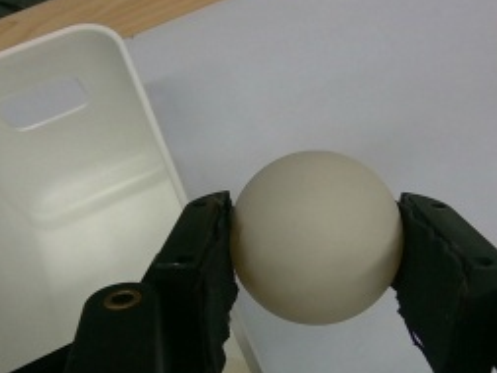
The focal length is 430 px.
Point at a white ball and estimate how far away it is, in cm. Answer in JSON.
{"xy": [317, 224], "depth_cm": 8.9}
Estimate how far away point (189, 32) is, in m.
0.305
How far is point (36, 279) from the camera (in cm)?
22.8
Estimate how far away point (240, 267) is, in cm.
9.7
